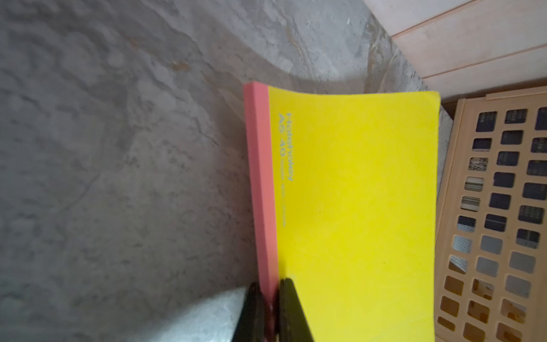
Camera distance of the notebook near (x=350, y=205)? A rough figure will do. about 12 cm
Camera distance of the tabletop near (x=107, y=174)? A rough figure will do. about 7 cm
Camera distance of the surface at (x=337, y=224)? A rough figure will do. about 12 cm
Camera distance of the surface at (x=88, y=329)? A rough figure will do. about 7 cm
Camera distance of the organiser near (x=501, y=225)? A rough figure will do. about 21 cm
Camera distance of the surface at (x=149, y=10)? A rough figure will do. about 7 cm
